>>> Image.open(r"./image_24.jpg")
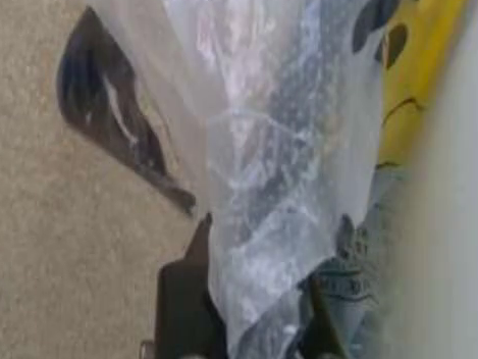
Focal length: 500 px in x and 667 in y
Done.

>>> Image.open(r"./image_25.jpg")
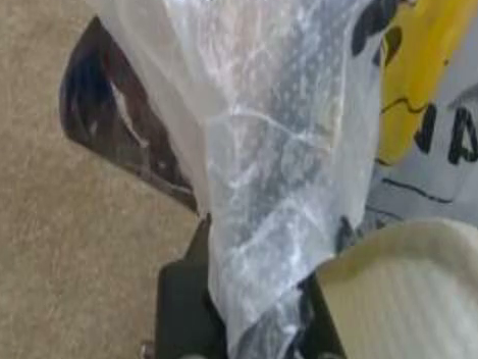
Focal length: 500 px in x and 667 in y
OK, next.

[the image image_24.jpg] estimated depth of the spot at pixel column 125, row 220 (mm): 435
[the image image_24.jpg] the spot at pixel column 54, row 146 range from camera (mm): 415
